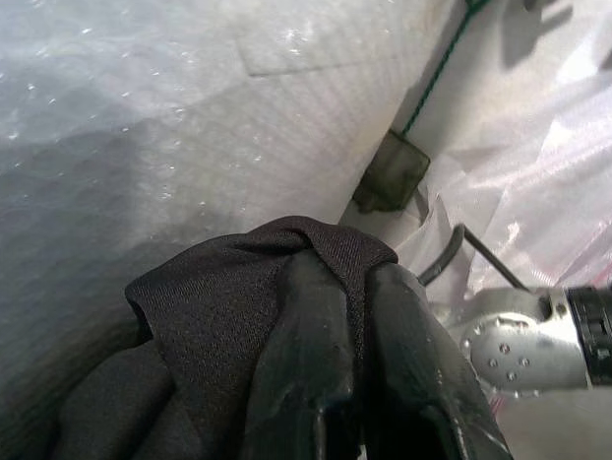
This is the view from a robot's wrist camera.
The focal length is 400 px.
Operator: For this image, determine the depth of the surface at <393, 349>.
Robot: About 6.2 cm.
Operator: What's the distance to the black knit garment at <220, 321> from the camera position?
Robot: 9.6 cm or so.
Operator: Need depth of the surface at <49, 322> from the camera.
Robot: About 14.0 cm.
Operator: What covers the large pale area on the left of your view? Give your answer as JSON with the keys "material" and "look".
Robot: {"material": "bubble wrap", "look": "pale, shiny and translucent"}
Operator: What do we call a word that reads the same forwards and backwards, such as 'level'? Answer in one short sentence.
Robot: It's called a palindrome.
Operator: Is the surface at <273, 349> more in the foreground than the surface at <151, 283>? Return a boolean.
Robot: True
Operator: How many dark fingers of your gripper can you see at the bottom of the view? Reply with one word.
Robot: Two
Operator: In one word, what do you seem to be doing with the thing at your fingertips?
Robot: Gripping
